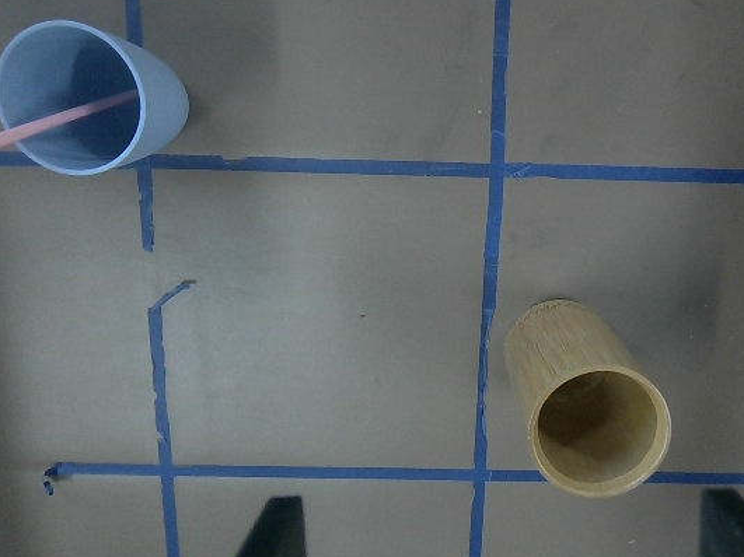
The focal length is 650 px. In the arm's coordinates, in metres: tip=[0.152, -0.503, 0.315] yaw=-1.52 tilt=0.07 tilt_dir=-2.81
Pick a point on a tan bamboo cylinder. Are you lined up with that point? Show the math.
Tan bamboo cylinder: pixel (586, 420)
Where the gripper would land: (458, 275)
Error right in the image ~ 0.085 m
Error up in the image ~ -0.099 m
Image right, in the arm's axes = (cos(yaw), sin(yaw)) = (cos(-1.52), sin(-1.52)) = (0.051, -0.999)
Image up, in the arm's axes = (-sin(yaw), cos(yaw)) = (0.999, 0.051)
Move = error right * image right + error up * image up = 0.085 * (0.051, -0.999) + (-0.099) * (0.999, 0.051) = (-0.095, -0.090) m
Target = tip + move = (0.152, -0.503) + (-0.095, -0.090) = (0.057, -0.593) m
Distance to move = sqrt((-0.095)**2 + (-0.090)**2) = 0.131 m
Lined up (within 0.02 m)? 0.131 >= 0.02, so no
